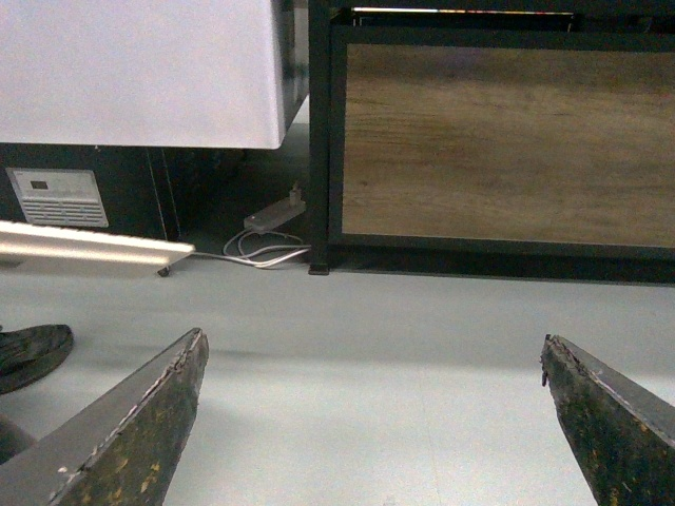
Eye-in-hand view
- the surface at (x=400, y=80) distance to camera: 771 mm
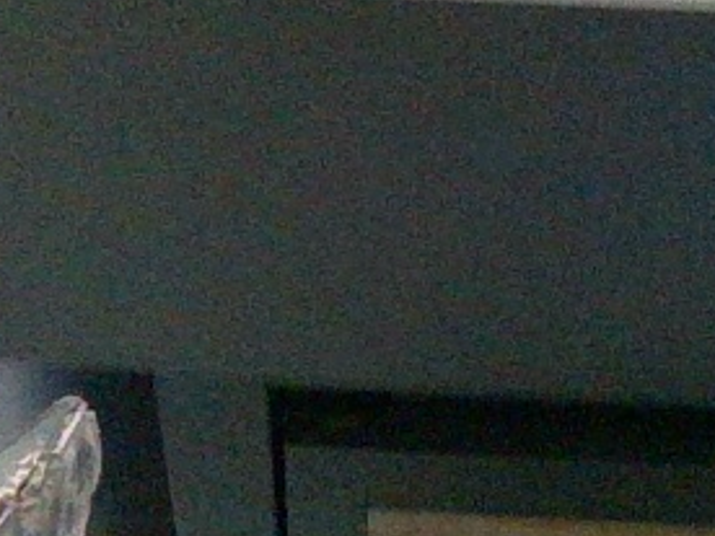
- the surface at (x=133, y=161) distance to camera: 194 mm
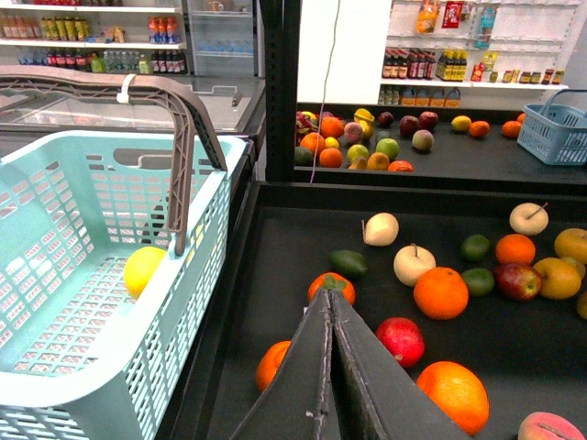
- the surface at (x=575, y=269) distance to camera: 732 mm
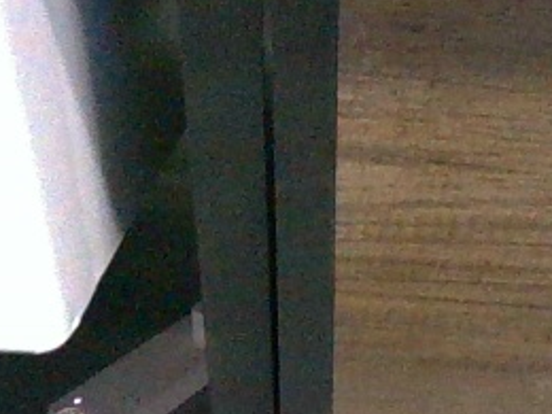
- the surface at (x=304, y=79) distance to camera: 357 mm
